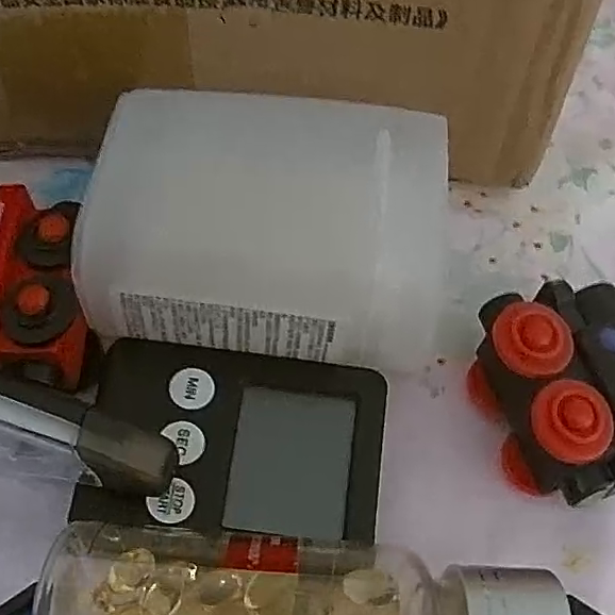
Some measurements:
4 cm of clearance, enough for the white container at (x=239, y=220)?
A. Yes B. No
B
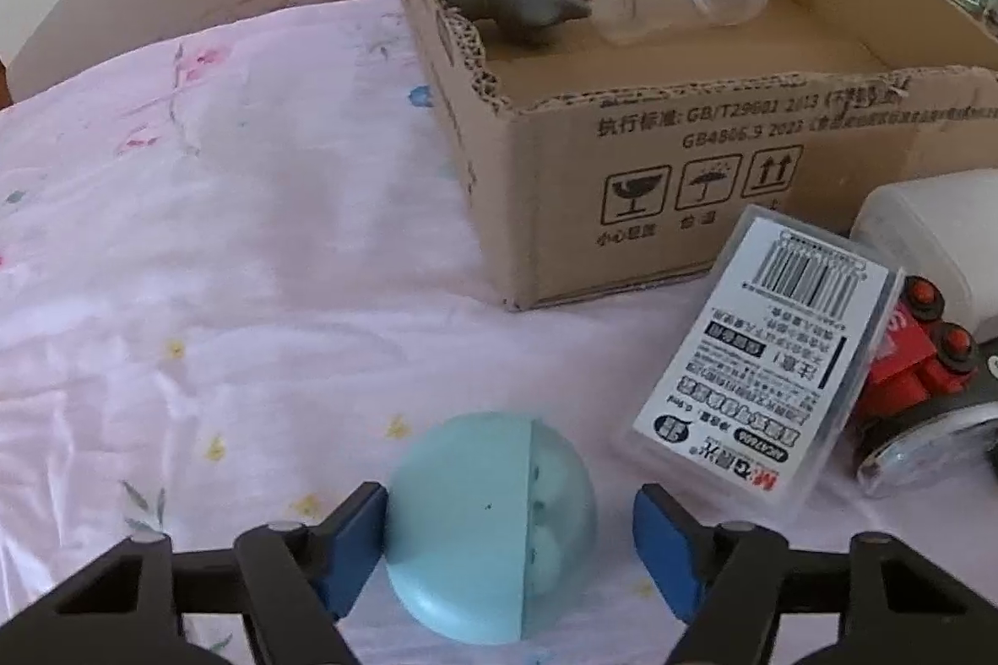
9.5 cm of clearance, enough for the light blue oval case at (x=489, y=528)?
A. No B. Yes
B
